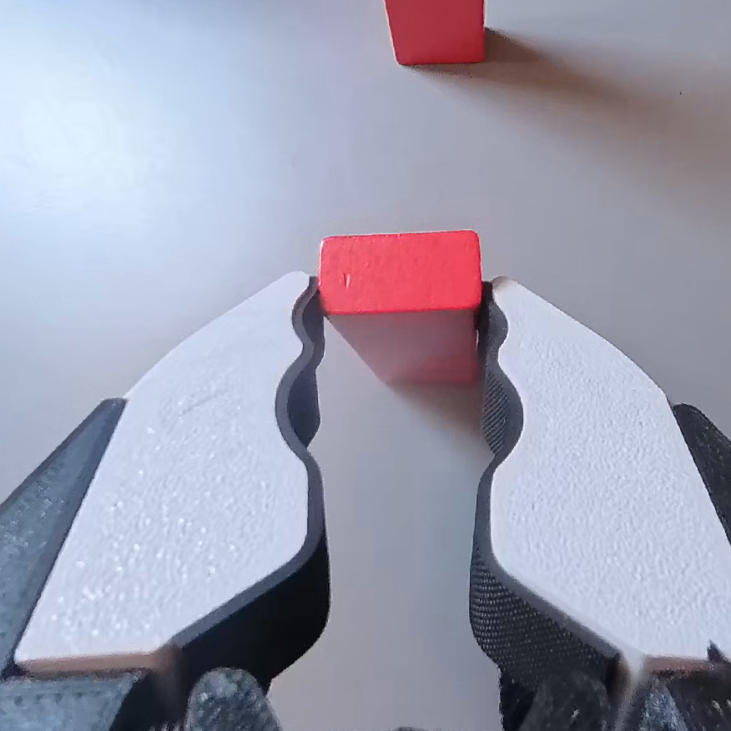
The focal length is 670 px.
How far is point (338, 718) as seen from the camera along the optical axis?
0.198m

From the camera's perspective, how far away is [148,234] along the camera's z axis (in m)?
0.230

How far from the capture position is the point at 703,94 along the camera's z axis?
8.09 inches

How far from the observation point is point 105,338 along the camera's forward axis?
0.745ft

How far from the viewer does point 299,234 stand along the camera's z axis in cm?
22.1

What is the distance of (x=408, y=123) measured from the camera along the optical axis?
0.221m

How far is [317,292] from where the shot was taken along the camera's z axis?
122 millimetres

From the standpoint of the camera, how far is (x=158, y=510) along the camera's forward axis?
0.262ft
